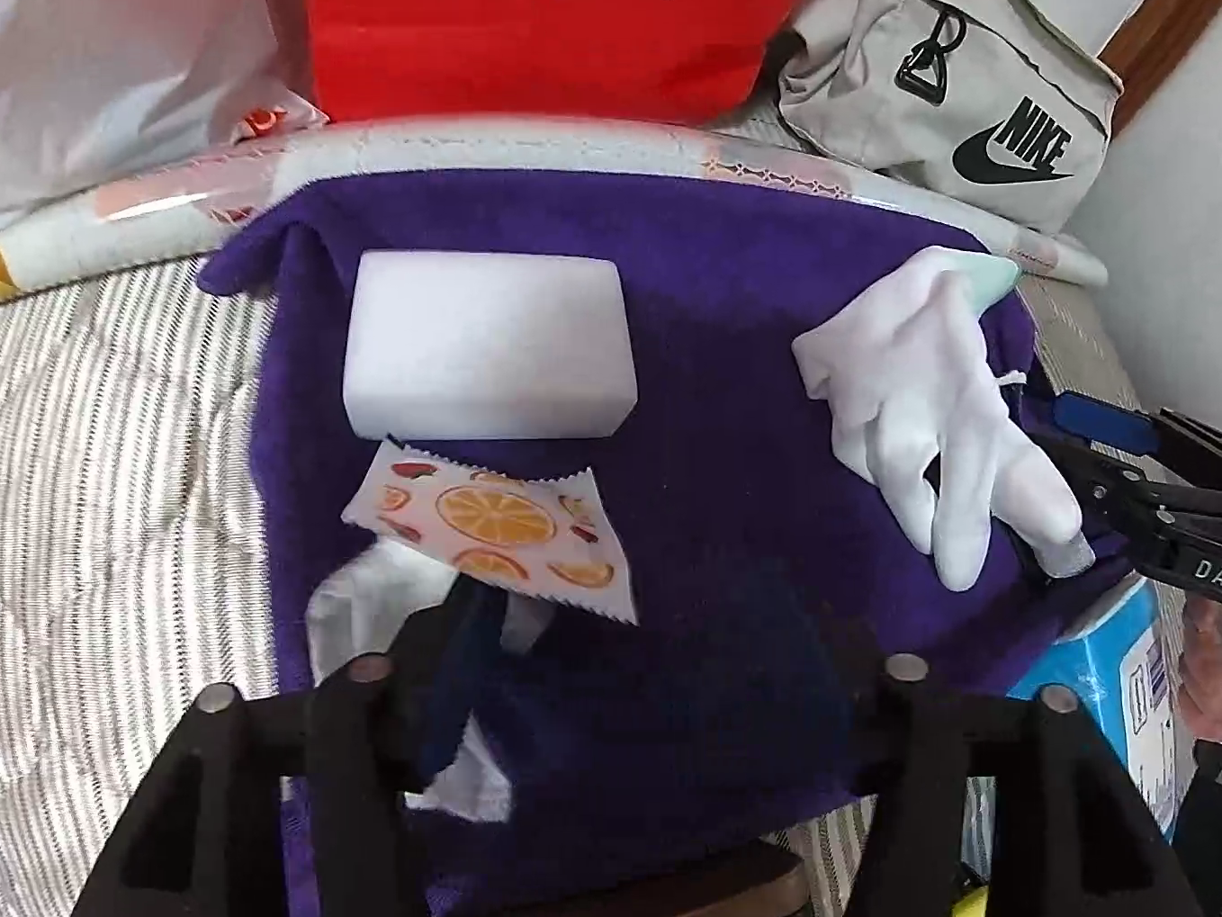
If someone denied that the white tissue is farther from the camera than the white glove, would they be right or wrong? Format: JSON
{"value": "right"}
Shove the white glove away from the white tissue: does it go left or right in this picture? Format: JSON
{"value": "right"}
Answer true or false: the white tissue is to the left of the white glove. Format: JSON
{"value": "true"}
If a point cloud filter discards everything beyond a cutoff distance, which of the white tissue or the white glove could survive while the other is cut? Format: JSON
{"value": "the white tissue"}
